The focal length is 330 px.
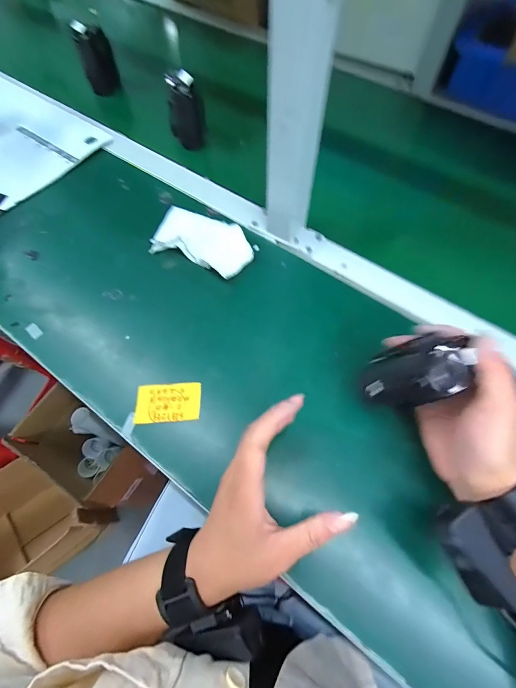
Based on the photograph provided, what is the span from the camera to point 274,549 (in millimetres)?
224

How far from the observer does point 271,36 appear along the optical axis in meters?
0.258

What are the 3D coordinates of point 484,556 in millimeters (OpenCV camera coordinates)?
(149, 140, 216)

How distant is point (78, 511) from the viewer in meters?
0.744

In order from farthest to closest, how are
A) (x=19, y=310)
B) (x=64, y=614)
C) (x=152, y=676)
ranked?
(x=19, y=310), (x=64, y=614), (x=152, y=676)

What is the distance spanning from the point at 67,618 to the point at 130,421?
16.0 cm

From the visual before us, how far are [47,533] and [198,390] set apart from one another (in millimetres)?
979

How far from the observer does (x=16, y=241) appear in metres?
0.439

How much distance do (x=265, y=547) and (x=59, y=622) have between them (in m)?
0.193

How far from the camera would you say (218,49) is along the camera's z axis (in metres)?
0.789

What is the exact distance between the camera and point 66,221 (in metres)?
0.459

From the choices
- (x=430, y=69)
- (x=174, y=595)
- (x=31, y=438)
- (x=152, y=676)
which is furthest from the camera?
(x=31, y=438)

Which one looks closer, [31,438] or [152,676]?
[152,676]

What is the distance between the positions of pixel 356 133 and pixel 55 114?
0.540 metres

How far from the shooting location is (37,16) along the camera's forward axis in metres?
1.041

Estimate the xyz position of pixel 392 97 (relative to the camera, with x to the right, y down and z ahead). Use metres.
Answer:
(0.245, -0.449, 0.599)

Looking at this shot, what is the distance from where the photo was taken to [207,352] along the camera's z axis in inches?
15.54

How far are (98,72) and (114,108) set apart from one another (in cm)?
6.0

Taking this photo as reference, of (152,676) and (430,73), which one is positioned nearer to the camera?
(152,676)

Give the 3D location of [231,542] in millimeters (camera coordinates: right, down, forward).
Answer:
(-19, 138, 229)

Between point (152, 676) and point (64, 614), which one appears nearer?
point (152, 676)

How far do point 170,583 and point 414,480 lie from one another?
0.738 ft

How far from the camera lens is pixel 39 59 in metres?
1.155
